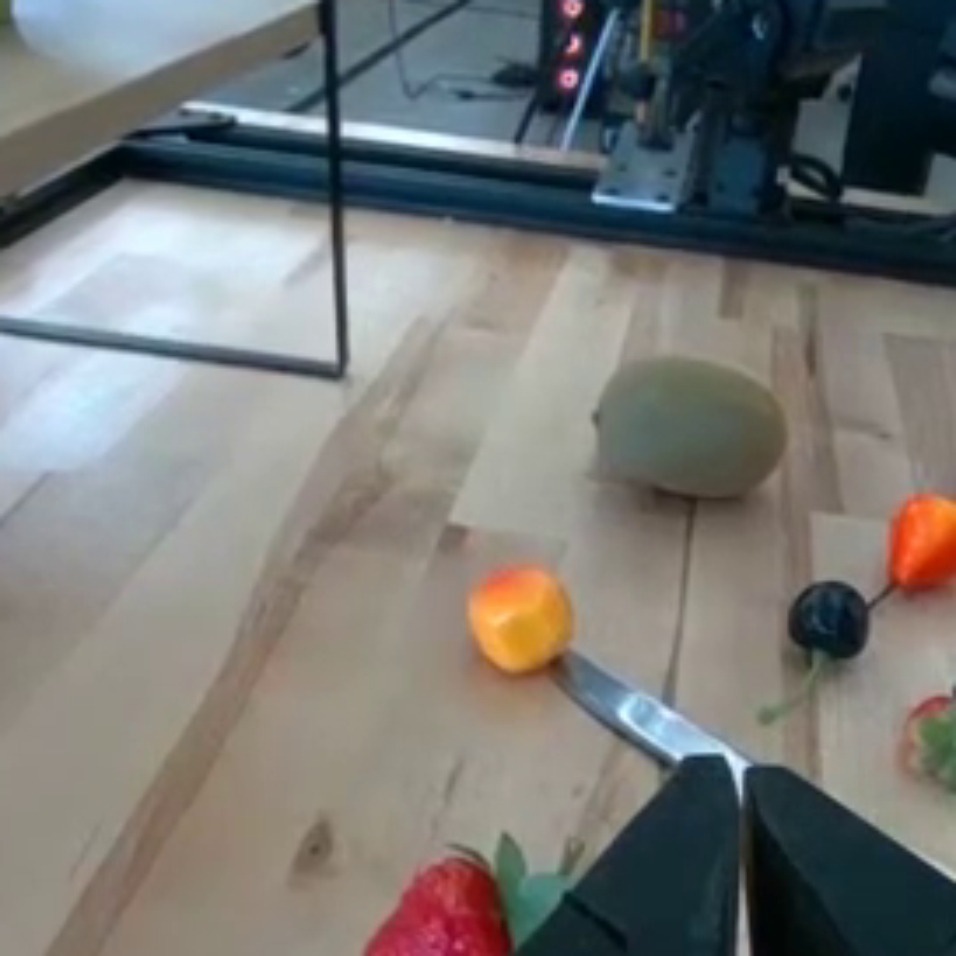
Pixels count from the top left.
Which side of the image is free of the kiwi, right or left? Left.
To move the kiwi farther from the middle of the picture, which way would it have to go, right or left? Right.
